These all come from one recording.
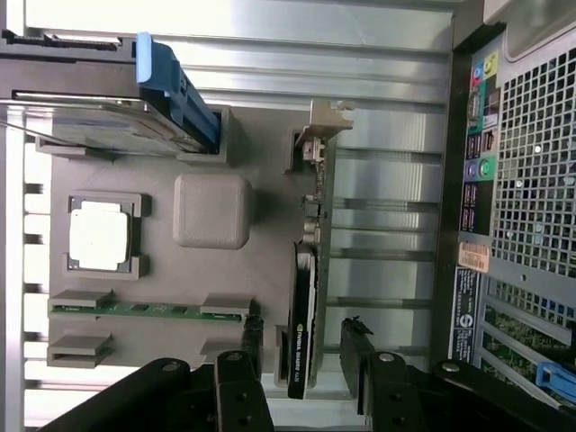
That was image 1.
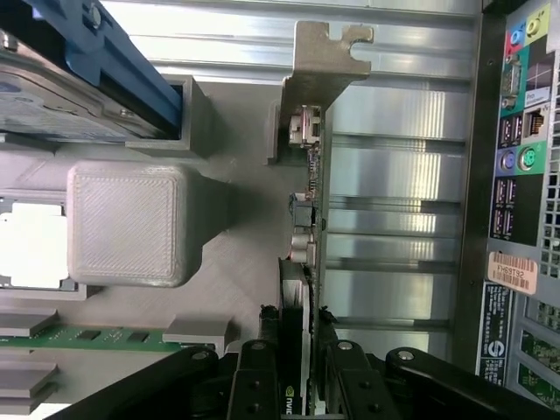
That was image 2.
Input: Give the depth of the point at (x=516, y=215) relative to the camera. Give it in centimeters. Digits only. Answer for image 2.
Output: 18.6
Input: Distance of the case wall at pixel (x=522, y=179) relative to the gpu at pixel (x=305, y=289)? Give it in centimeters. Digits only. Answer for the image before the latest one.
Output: 14.1
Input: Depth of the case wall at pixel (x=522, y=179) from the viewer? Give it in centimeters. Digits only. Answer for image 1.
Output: 20.3
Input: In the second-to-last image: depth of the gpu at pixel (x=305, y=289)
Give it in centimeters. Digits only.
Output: 20.4
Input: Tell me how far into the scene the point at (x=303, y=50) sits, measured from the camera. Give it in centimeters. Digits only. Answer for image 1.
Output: 27.6
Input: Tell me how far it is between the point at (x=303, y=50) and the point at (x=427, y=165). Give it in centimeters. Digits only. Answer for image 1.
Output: 13.3
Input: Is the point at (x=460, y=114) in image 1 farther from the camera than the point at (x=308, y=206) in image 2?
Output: yes
